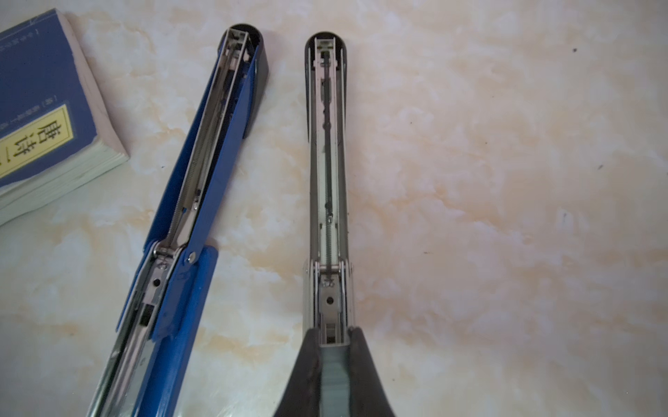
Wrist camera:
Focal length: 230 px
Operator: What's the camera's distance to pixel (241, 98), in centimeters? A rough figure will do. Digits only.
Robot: 15
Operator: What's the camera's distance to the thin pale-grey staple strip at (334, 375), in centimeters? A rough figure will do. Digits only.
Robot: 8
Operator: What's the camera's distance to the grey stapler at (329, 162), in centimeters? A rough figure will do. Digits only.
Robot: 14
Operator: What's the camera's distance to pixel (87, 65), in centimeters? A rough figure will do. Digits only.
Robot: 17
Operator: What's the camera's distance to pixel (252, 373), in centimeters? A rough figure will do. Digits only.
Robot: 14
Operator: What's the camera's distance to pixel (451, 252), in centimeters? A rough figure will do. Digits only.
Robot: 16
